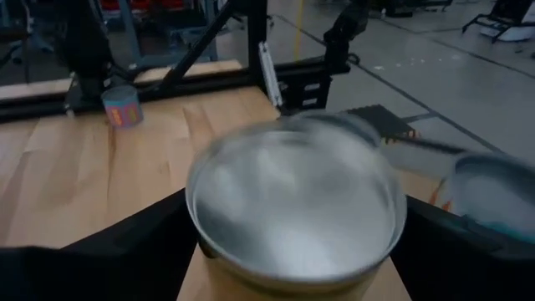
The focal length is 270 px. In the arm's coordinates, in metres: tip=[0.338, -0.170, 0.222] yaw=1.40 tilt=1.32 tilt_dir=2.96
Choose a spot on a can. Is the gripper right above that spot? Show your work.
Can: at (296, 201)
Where the gripper would land: (294, 200)
Gap right in the picture ≈ -0.002 m
Gap up in the picture ≈ -0.013 m
Picture right, in the arm's axes = (cos(yaw), sin(yaw)) = (cos(1.40), sin(1.40)) = (0.170, 0.985)
Picture up, in the arm's axes = (-sin(yaw), cos(yaw)) = (-0.985, 0.170)
Move = gap right * picture right + gap up * picture up = -0.002 * (0.170, 0.985) + (-0.013) * (-0.985, 0.170) = (0.012, -0.004) m
Target = tip + move = (0.338, -0.170) + (0.012, -0.004) = (0.350, -0.174) m
Length of the move = sqrt(0.012^2 + (-0.004)^2) = 0.013 m
Lined up (within 0.02 m)? 0.013 < 0.02, so yes
